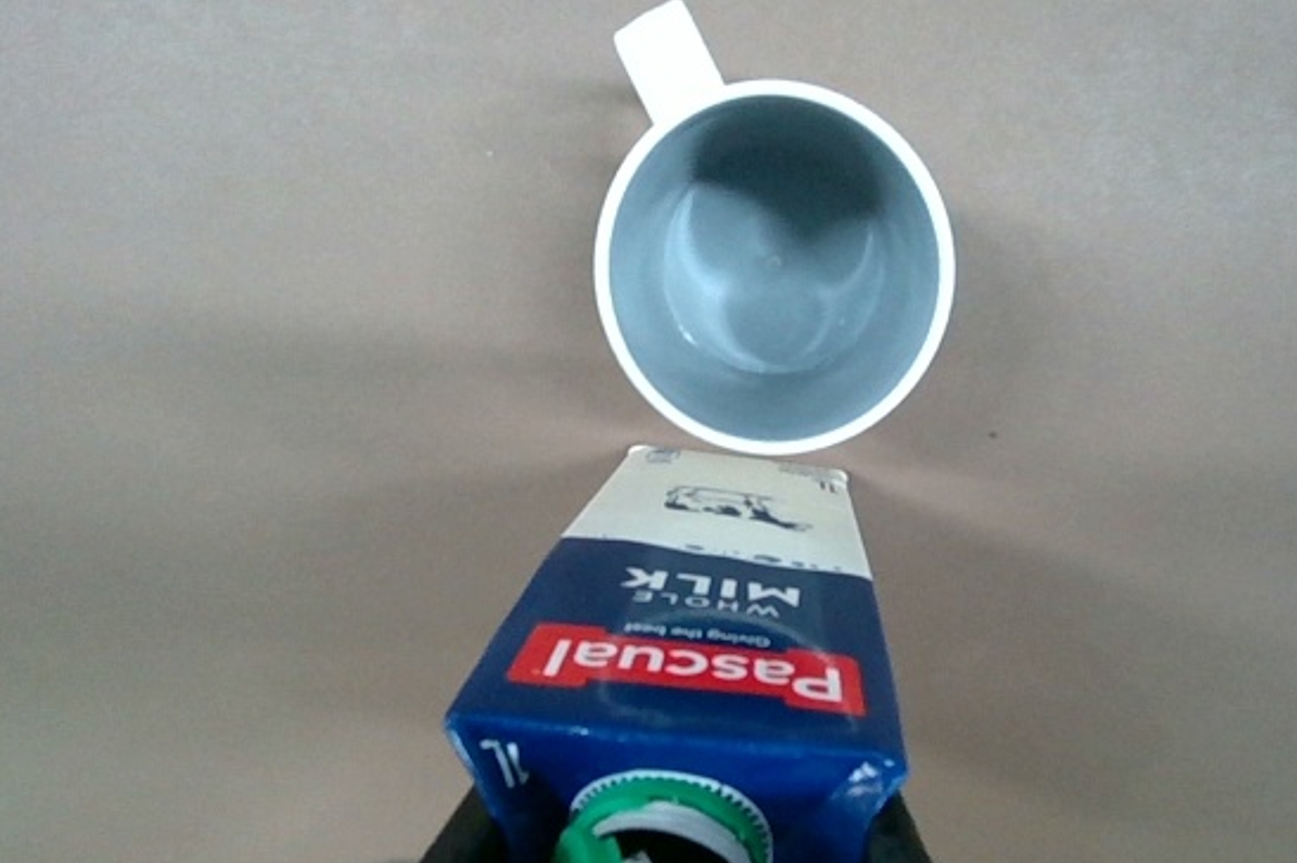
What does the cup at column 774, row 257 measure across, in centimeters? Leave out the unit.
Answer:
7.8
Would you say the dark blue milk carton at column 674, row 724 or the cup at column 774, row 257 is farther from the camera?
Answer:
cup
